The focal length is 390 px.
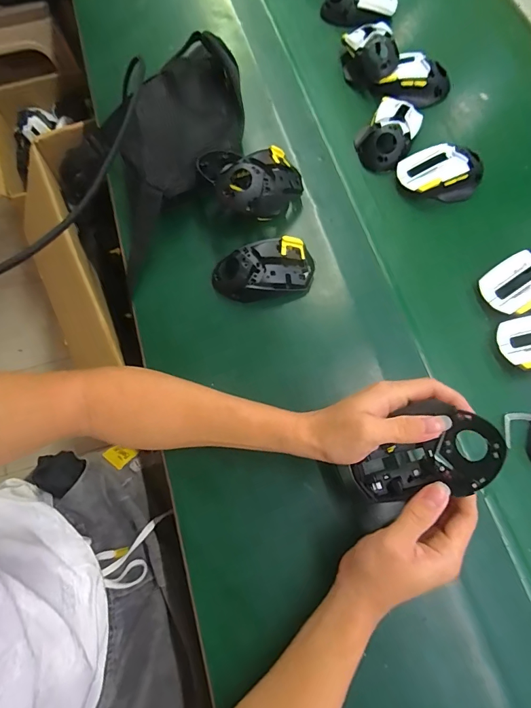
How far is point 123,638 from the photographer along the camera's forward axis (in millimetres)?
441

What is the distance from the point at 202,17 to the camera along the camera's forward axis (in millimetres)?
613

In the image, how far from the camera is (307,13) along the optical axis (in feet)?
2.099

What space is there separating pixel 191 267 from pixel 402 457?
1.065 ft

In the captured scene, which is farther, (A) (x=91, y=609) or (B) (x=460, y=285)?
(B) (x=460, y=285)

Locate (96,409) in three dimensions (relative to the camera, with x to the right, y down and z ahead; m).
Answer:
(-0.156, 0.051, 0.355)

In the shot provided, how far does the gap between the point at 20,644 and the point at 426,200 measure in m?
0.640

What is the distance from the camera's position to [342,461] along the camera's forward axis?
12.60 inches

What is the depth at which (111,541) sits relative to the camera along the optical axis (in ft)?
1.567

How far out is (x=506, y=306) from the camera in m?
0.440

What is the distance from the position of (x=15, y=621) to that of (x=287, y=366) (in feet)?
1.109

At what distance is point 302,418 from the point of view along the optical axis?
0.343 meters

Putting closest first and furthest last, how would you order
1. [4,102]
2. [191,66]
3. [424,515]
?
[424,515] → [191,66] → [4,102]

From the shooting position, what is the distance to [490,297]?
17.58 inches

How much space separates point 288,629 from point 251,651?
3.8 cm

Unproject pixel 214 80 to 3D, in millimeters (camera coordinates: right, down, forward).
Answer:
(-71, -380, 537)

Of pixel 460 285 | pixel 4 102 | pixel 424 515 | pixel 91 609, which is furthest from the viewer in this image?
pixel 4 102

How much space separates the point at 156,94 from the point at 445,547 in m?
0.568

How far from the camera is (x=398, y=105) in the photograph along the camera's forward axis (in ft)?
1.708

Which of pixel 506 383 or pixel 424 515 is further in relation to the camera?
pixel 506 383

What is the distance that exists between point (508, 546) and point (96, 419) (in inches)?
16.40

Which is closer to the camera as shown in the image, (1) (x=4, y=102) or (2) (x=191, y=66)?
(2) (x=191, y=66)

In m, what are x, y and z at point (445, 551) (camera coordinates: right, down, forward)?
(0.139, 0.153, 0.300)
